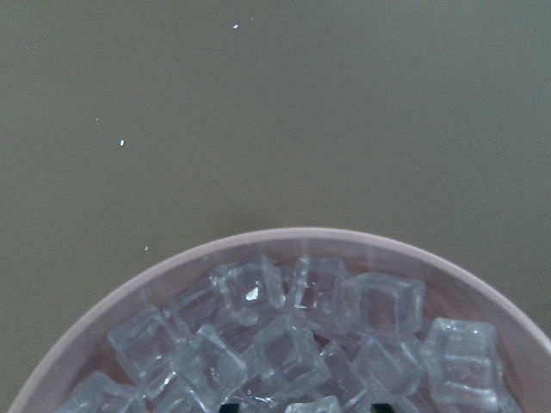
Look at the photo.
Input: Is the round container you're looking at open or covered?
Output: It is open at the top, with no lid on it.
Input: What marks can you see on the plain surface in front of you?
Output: It has a few tiny, bright white specks scattered on it.
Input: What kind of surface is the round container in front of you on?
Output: It is on a plain, smooth-looking grey-brown surface.
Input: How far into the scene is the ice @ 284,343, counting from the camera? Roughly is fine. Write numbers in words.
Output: one hundred fifty-three millimetres
